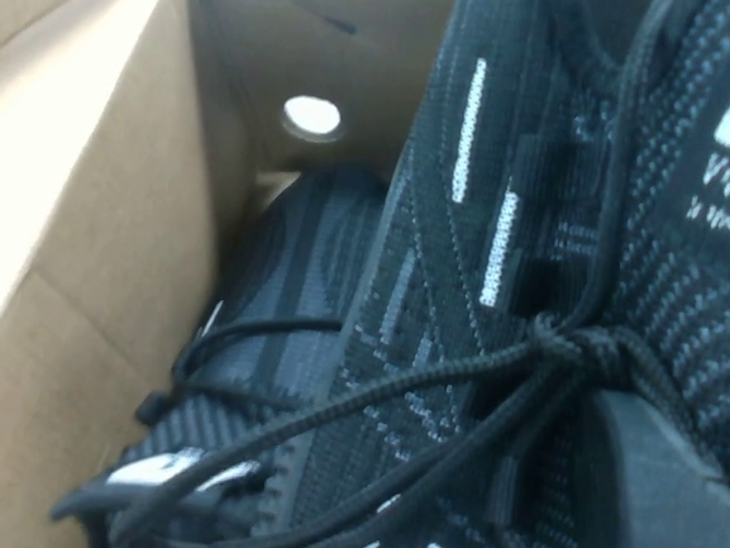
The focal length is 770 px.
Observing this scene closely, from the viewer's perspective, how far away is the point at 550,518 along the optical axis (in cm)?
12.1

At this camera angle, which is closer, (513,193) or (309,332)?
(513,193)

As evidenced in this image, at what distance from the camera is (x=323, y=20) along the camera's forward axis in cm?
29.1

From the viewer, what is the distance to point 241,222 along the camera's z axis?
0.36 metres

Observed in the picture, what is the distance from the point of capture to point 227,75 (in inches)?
12.63

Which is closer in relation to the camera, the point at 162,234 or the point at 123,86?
the point at 123,86

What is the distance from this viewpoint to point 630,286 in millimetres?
113

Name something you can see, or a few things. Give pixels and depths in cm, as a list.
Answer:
- box wall (76,213): 23.7 cm
- matching mate (276,325): 26.7 cm

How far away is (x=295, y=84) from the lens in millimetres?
325

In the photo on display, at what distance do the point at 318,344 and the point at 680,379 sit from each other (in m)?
0.17

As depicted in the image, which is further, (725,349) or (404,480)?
(404,480)

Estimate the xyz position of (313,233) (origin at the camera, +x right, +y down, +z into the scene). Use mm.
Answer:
(-20, -16, 300)

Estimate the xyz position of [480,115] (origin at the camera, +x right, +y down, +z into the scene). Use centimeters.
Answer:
(2.1, -2.9, 14.1)

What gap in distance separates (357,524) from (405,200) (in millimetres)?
59

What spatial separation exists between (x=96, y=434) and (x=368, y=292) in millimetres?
153

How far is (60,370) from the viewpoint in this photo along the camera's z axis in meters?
0.24

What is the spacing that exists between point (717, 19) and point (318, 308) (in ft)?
0.61

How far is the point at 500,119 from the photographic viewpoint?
0.14 metres
